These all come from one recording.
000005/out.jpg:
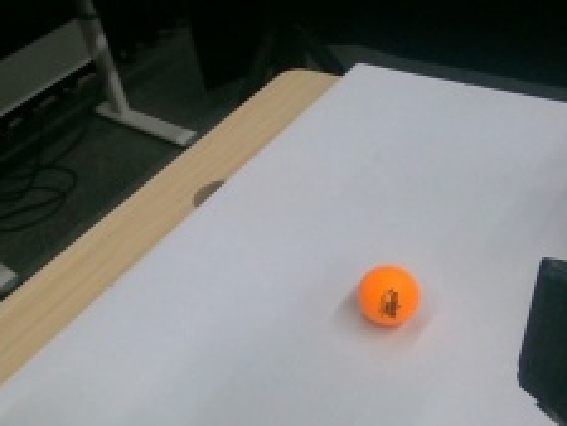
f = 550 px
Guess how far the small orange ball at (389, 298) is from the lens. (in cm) 36.8
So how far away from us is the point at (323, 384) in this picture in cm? 36.3
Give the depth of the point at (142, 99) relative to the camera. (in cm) 207.4
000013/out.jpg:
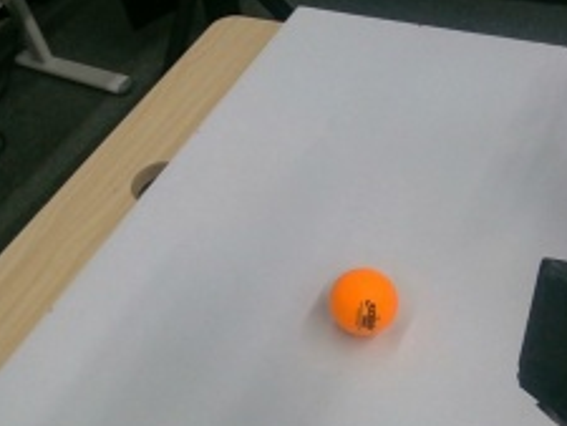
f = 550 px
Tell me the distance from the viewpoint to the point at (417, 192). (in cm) 41.8
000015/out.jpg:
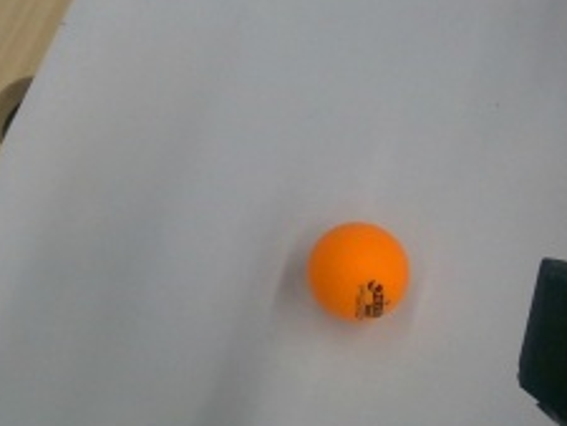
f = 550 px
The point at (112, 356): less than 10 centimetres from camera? no
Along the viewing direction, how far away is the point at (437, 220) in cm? 25.9
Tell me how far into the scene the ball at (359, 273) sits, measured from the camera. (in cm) 21.3
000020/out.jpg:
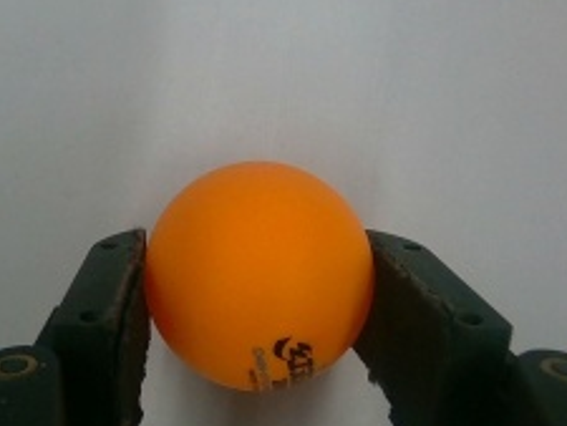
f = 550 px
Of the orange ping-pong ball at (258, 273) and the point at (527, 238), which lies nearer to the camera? orange ping-pong ball at (258, 273)
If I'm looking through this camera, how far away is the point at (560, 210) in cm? 13.1
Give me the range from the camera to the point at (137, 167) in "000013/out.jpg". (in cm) 49.4
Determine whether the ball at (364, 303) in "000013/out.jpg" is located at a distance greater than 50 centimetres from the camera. no
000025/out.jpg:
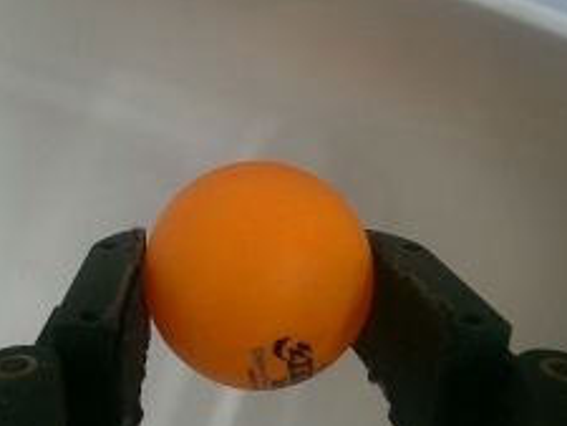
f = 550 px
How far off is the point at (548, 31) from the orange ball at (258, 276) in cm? 18.0
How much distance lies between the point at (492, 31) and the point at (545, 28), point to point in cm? 1.8
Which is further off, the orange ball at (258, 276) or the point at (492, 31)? point at (492, 31)
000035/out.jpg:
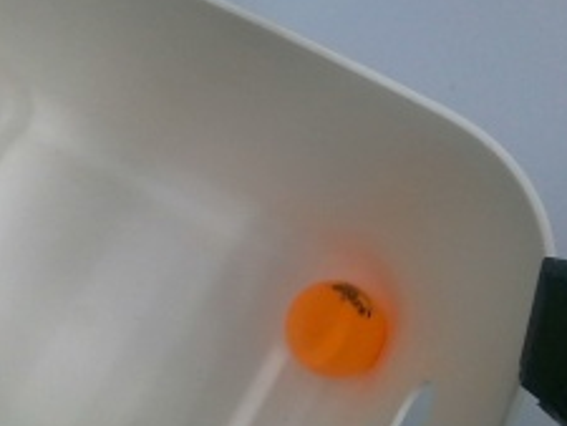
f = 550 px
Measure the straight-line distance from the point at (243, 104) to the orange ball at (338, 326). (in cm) 11.2
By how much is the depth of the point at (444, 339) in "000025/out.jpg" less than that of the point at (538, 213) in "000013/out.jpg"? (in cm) 32.9
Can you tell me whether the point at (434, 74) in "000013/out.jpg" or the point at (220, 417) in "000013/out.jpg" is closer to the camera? point at (220, 417) in "000013/out.jpg"
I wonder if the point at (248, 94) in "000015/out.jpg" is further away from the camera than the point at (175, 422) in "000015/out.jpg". yes
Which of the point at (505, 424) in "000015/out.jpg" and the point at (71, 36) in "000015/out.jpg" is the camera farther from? point at (71, 36) in "000015/out.jpg"
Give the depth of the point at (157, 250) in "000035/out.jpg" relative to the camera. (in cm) 25.8
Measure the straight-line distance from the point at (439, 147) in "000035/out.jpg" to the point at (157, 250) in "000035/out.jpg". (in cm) 16.3
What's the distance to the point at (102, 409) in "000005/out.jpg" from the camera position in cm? 36.0
